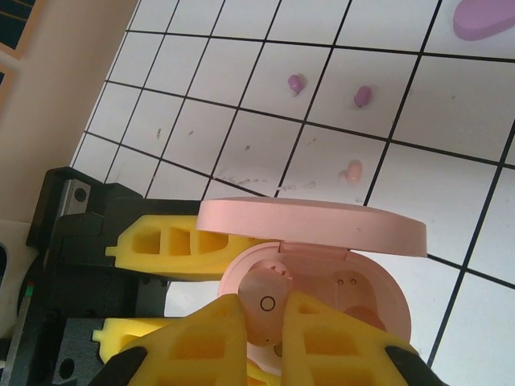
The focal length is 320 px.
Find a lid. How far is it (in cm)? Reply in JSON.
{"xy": [315, 227], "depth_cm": 6.6}
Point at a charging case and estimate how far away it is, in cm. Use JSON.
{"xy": [357, 293], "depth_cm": 9.8}
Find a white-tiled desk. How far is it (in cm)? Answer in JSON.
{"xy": [201, 72], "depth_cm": 47.3}
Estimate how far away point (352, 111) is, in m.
0.36
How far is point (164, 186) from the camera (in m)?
0.46
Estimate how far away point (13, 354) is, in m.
0.10
